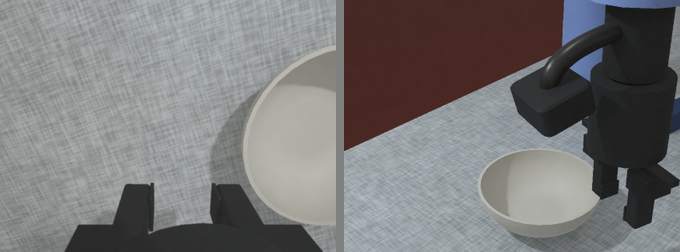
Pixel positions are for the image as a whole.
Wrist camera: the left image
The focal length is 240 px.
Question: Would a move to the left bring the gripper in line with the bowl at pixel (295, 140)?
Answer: no

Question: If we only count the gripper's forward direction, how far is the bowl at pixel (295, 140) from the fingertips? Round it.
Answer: about 8 cm

